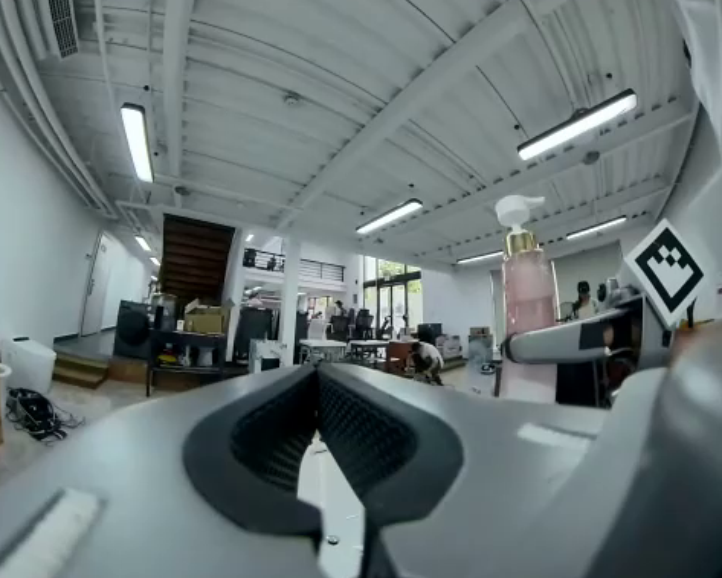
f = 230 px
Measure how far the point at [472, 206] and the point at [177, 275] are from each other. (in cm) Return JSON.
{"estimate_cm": 548.5}
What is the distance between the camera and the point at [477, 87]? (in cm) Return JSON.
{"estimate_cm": 136.9}
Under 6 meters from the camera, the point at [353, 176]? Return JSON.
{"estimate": true}
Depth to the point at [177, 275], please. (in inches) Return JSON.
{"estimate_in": 150.9}
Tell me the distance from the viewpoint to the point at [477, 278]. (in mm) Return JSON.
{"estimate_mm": 6376}
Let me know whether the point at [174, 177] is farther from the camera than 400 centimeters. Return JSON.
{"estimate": false}
